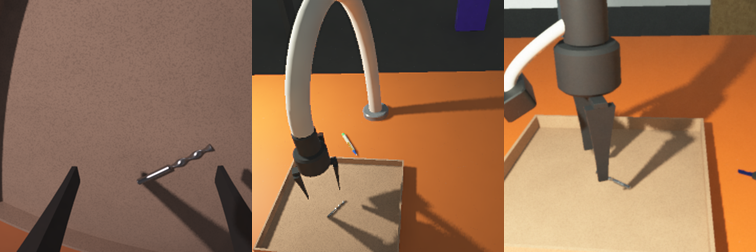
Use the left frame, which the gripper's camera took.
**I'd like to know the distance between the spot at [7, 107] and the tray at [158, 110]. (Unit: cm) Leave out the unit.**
11.2

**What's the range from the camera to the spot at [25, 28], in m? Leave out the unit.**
0.125

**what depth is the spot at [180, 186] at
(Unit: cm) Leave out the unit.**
17.5

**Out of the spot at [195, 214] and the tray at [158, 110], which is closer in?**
tray at [158, 110]

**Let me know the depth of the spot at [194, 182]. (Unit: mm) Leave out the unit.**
173

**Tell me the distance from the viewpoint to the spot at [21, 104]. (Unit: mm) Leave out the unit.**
151

